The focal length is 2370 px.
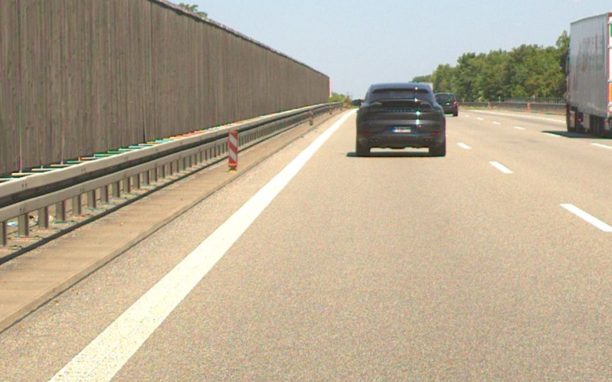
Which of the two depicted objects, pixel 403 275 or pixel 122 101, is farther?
pixel 122 101

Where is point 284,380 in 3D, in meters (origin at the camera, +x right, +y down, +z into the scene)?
(-0.11, 0.99, 12.60)

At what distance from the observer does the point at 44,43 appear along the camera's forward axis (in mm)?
30032

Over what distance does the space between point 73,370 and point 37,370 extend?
0.19 meters

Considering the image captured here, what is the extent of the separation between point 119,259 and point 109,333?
5004 millimetres

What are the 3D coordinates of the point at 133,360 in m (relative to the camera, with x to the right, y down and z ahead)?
(-0.96, 0.94, 13.31)

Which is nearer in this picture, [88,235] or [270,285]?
[270,285]

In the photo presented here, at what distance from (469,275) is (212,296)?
2841mm

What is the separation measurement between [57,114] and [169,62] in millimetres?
15489

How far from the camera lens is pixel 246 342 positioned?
572 inches

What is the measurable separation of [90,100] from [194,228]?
865 centimetres

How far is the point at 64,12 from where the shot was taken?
3193 centimetres

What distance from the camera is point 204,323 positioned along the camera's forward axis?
15514 millimetres

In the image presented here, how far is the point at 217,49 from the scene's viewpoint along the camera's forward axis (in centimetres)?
5865

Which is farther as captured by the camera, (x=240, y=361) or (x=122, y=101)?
(x=122, y=101)

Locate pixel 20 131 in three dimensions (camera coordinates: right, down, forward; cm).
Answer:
(-338, -71, 2827)

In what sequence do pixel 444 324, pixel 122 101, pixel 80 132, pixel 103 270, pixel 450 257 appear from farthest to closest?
pixel 122 101 > pixel 80 132 > pixel 450 257 > pixel 103 270 > pixel 444 324

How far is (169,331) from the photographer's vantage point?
14893 mm

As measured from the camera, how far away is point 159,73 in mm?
44975

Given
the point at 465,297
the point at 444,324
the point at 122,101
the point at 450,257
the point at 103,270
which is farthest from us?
the point at 122,101

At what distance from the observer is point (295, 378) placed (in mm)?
12587

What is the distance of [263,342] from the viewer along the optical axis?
1448cm

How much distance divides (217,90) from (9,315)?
45.0 meters
